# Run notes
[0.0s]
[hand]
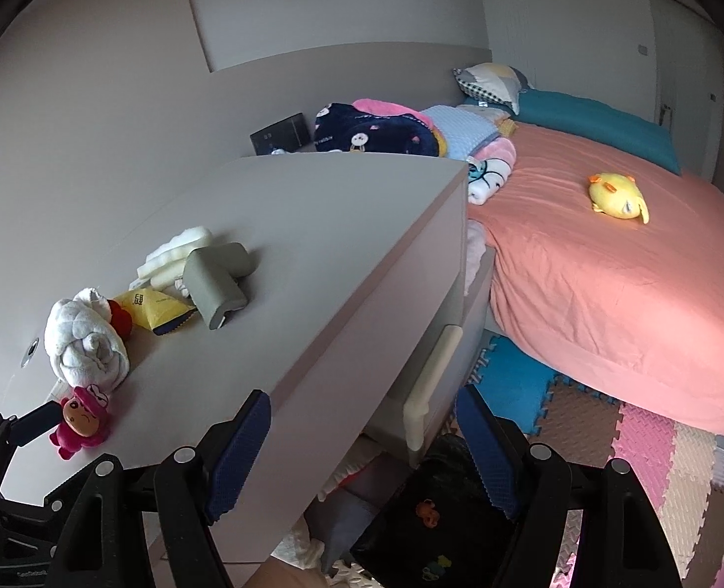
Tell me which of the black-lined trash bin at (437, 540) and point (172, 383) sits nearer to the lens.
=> Point (172, 383).
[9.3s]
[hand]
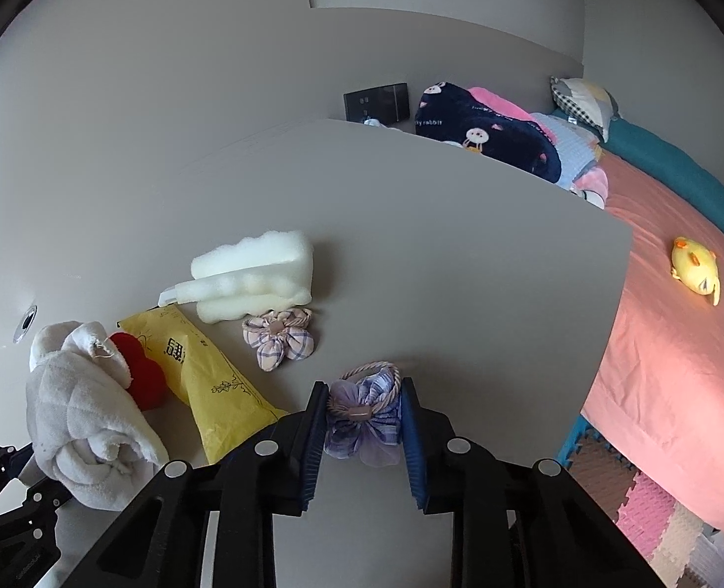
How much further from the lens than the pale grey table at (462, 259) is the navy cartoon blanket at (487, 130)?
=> 25.1cm.
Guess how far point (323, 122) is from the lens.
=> 45.0cm.
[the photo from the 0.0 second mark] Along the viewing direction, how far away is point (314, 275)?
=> 23.0cm.
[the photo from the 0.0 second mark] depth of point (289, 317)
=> 20.3cm.
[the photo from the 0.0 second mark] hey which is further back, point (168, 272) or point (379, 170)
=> Point (379, 170).
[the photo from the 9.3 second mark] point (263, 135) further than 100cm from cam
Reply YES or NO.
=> NO.
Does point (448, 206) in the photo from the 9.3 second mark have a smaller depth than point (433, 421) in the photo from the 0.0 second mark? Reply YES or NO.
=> YES.
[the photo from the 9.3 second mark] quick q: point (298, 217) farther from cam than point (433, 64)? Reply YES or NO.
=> NO.
